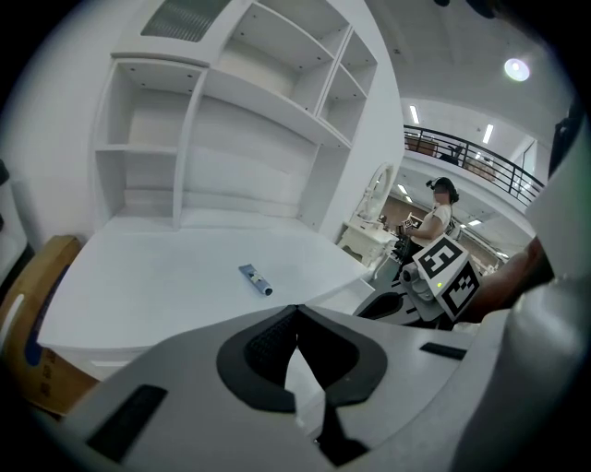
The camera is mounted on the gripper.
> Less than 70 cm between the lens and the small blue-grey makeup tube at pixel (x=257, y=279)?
Yes.
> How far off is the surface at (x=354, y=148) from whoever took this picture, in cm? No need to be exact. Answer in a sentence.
It's roughly 65 cm from the lens.
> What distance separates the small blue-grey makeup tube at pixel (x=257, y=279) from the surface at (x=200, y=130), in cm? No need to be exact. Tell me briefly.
Around 64 cm.
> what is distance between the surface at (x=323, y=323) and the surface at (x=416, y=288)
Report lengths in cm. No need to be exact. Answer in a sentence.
That's roughly 17 cm.
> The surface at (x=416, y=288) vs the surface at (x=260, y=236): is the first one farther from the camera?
No.
